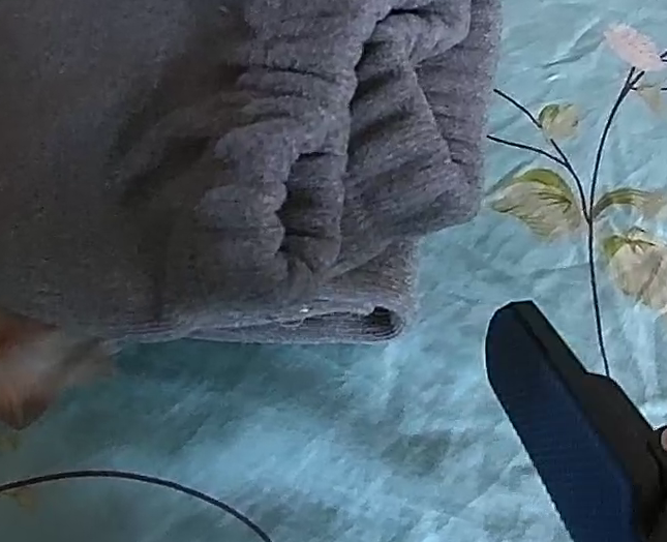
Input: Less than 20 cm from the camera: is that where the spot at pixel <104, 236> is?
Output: yes
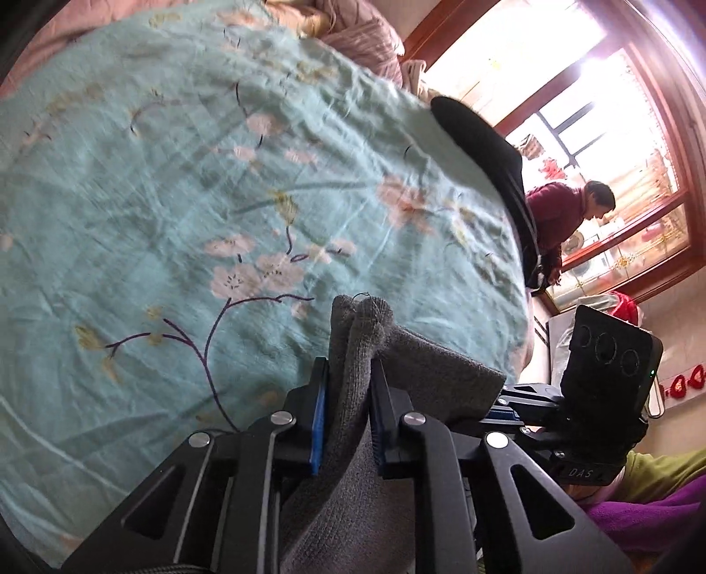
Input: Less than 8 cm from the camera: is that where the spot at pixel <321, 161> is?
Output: no
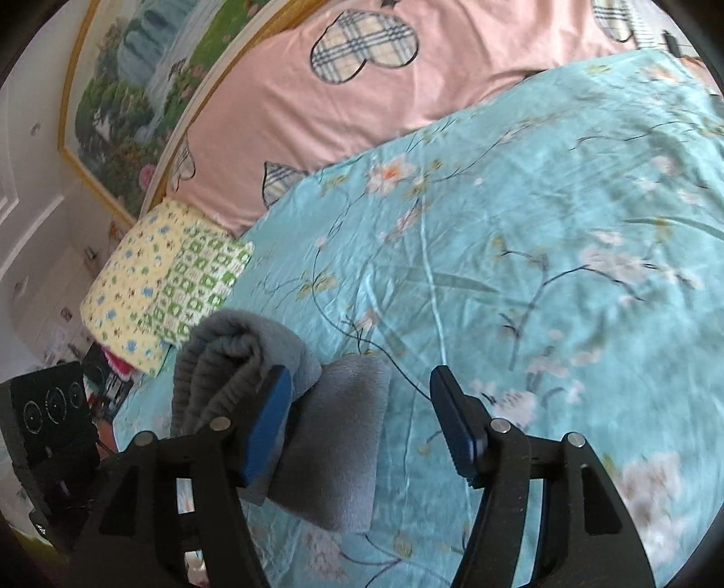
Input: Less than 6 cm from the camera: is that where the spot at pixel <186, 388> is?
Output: no
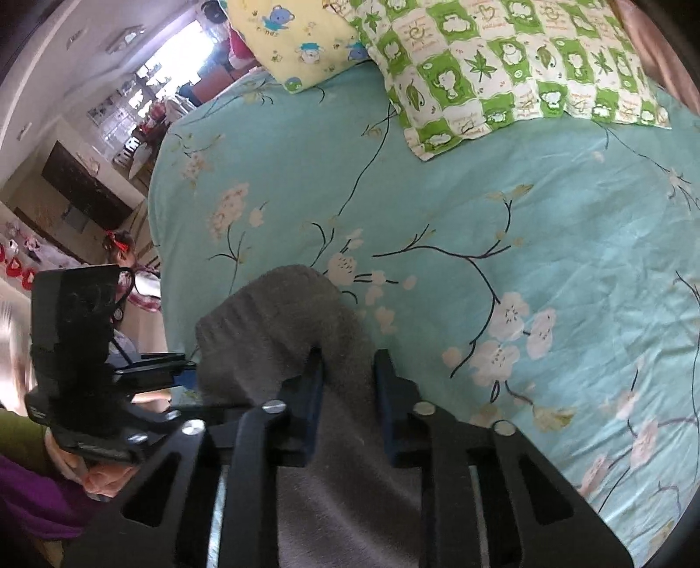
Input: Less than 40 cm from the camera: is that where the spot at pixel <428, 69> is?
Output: yes
